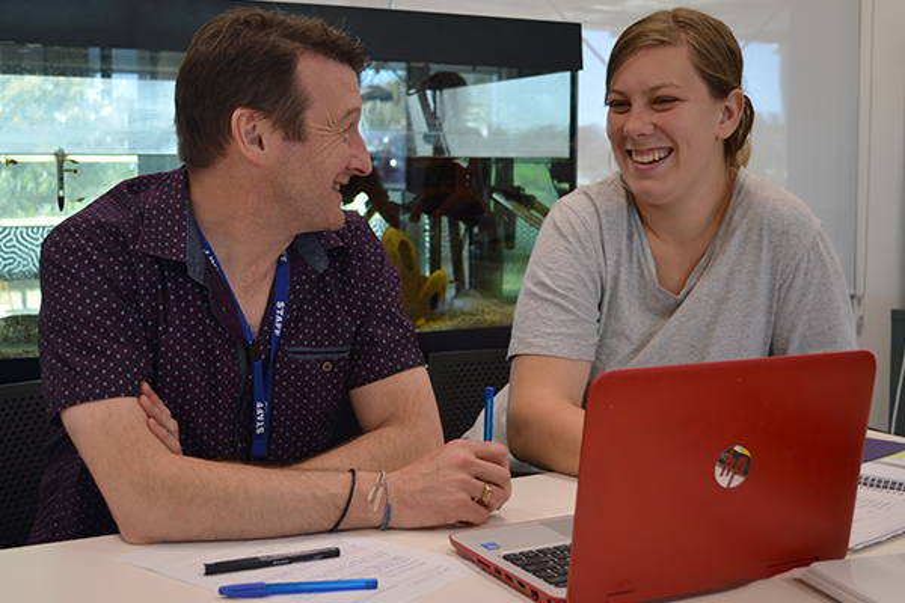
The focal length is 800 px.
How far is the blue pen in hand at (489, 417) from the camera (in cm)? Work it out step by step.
Opposite edges: (490, 386), (487, 441)
True span ≈ 8.4 cm
Span in the image = √((490 - 487)² + (441 - 386)²) = 55 px
Distance = focal length × true span / span in the image = 800 × 8.4 / 55 = 122.2 cm
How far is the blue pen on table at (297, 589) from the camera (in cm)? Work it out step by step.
Opposite edges: (217, 591), (377, 583)
True span ≈ 17.6 cm
Span in the image = √((377 - 217)² + (591 - 583)²) = 160 px
Distance = focal length × true span / span in the image = 800 × 17.6 / 160 = 88.0 cm
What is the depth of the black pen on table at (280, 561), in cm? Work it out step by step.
Opposite edges: (204, 569), (339, 550)
True span ≈ 16.5 cm
Span in the image = √((339 - 204)² + (569 - 550)²) = 136 px
Distance = focal length × true span / span in the image = 800 × 16.5 / 136 = 97.1 cm
